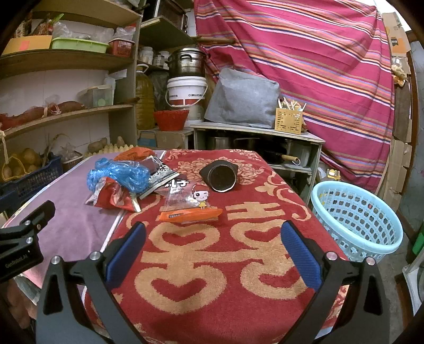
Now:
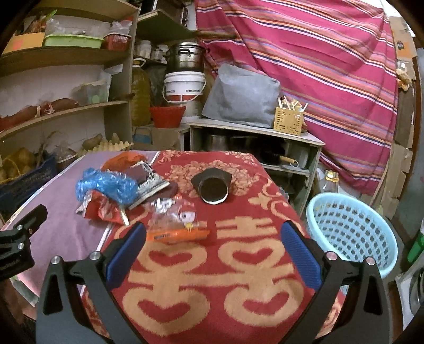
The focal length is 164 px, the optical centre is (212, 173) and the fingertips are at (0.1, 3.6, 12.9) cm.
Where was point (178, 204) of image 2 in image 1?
[191, 184]
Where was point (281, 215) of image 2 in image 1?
[287, 199]
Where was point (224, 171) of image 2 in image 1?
[231, 163]
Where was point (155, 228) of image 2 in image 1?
[169, 207]
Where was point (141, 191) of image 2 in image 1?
[152, 181]
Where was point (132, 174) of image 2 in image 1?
[144, 165]
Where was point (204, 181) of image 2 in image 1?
[214, 169]
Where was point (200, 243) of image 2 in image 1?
[212, 224]
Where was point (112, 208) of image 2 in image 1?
[124, 196]
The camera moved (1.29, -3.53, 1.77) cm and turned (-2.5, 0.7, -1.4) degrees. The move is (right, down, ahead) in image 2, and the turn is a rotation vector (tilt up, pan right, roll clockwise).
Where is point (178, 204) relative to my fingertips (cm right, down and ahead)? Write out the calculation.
Match in image 1: (191, 184)
Lens distortion: small
With the camera's turn undone = (191, 184) rotated by (2.5, -0.7, 1.4) degrees = (189, 176)
Parallax in y = 176 - 204 = -28 px
Pixels from centre = 176 - 173 = 3 px
Depth = (focal length * move down - pixels from centre * move ahead) / parallax = (164 * (-3.53) - 3 * 1.77) / (-28) = (-578.92 - 5.31) / (-28) = -584.23 / (-28) = 20.9 cm
Right of the camera ~ -4.5 cm
Down from the camera ~ 4.0 cm
From the fingertips = (right, down, depth) - fingertips = (-4.5, 4.0, 20.9) - (0.1, 3.6, 12.9) = (-4.6, 0.4, 8.0) cm
Would the fingertips close on that exact spot? no
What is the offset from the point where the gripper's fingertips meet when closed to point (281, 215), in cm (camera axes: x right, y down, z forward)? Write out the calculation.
Match in image 1: (287, 199)
Lens distortion: small
With the camera's turn undone = (287, 199) rotated by (2.5, -0.7, 1.4) degrees = (284, 193)
Parallax in y = 193 - 215 = -22 px
Pixels from centre = 193 - 173 = 20 px
Depth = (focal length * move down - pixels from centre * move ahead) / parallax = (164 * (-3.53) - 20 * 1.77) / (-22) = (-578.92 - 35.4) / (-22) = -614.32 / (-22) = 27.9 cm
Right of the camera ~ 12.9 cm
Down from the camera ~ 7.7 cm
From the fingertips = (right, down, depth) - fingertips = (12.9, 7.7, 27.9) - (0.1, 3.6, 12.9) = (12.8, 4.1, 15.0) cm
Would the fingertips close on that exact spot? no
